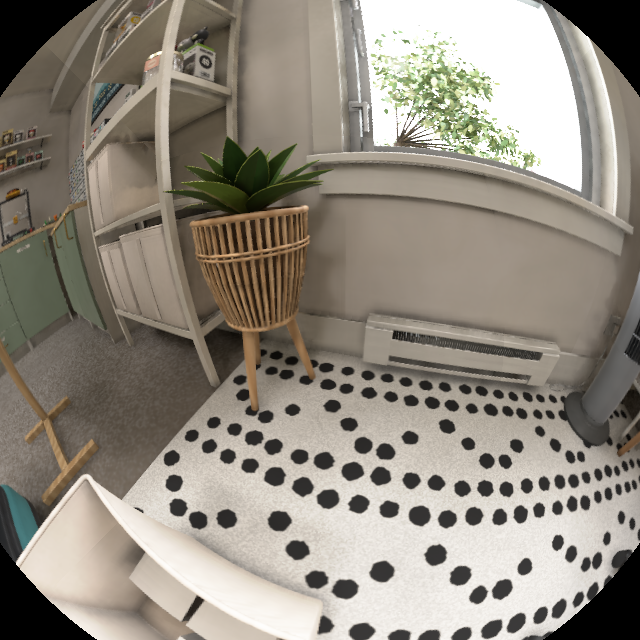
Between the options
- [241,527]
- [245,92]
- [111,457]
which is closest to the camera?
[241,527]

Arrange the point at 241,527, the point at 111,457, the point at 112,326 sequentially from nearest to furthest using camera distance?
1. the point at 241,527
2. the point at 111,457
3. the point at 112,326

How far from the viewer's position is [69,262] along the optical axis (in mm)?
791

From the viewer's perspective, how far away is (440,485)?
40.1 cm

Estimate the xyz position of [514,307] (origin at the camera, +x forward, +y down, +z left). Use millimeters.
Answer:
(562, -39, -612)

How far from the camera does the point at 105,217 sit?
558 mm

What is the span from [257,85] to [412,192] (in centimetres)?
62.8

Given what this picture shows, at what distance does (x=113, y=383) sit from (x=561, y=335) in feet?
5.723

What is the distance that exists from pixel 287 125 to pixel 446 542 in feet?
3.735

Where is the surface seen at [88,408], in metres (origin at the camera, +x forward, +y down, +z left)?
(0.554, 0.348, 0.910)

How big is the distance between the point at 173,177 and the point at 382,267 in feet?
2.982

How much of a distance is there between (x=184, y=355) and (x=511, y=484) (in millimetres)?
1209

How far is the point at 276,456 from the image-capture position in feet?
1.668

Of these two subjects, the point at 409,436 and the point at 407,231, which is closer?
the point at 409,436

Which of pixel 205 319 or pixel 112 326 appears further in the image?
pixel 112 326

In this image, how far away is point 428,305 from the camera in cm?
67.5

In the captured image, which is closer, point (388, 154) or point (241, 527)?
point (241, 527)

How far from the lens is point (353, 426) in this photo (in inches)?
23.02

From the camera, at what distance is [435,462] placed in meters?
0.458

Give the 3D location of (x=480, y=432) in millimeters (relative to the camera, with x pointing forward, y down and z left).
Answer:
(504, 319, -455)

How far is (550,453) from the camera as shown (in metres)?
0.364

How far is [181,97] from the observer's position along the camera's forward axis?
37.1 cm

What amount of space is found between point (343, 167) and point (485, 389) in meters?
0.830
